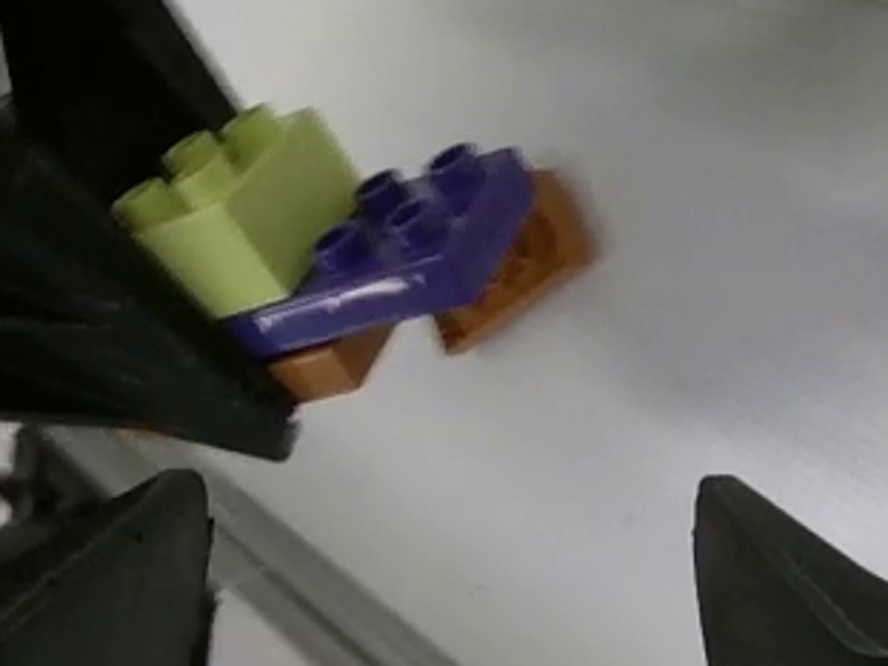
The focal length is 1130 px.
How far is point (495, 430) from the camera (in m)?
0.366
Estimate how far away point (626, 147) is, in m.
0.315
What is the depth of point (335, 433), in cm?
42.7
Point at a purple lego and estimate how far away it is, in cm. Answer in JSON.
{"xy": [418, 247], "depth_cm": 17.2}
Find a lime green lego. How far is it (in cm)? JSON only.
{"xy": [241, 210], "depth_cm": 18.0}
